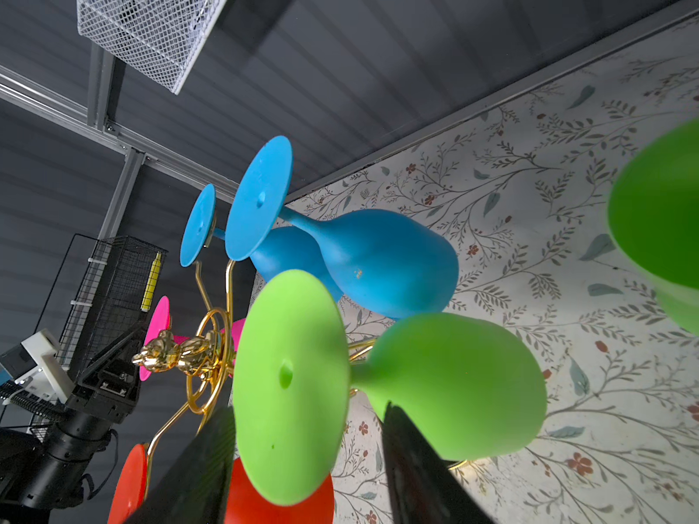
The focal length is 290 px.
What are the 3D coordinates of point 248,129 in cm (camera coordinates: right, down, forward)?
(-21.6, -26.2, 59.4)

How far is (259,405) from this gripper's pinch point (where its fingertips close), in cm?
3.3

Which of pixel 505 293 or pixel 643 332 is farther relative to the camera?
pixel 505 293

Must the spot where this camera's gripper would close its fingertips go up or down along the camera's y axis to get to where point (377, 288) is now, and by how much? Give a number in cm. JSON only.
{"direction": "up", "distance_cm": 3.1}

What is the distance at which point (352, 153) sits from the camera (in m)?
0.637

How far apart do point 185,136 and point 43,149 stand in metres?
0.296

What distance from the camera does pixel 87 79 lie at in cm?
50.6

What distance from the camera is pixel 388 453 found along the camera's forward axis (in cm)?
9.6

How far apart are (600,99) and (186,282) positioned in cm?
83.2

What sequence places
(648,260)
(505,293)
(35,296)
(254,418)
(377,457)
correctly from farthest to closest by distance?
1. (35,296)
2. (377,457)
3. (505,293)
4. (648,260)
5. (254,418)

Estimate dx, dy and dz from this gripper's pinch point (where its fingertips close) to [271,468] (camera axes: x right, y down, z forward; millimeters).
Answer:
(-15, 17, 3)

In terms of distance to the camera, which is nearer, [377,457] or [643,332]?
[643,332]

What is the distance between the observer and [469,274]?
39.5cm

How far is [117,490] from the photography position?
0.701ft

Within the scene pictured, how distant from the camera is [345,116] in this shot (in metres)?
0.539

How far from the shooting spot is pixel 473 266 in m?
0.394

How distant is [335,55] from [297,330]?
440 millimetres

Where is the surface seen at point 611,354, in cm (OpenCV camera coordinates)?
(22.5, 7.5, 28.9)

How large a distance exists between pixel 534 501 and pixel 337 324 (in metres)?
0.324

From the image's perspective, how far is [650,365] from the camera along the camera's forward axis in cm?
27.3

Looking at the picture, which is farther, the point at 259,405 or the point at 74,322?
the point at 74,322

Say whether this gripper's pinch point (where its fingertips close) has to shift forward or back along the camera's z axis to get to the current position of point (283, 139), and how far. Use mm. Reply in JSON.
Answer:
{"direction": "forward", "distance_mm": 68}

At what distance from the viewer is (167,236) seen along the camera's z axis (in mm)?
711

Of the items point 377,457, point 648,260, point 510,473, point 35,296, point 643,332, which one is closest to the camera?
point 648,260

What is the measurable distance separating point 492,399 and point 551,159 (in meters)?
0.313

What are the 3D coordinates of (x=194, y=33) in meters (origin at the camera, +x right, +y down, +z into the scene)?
(-0.155, -0.213, 0.272)

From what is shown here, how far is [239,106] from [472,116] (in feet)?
1.331
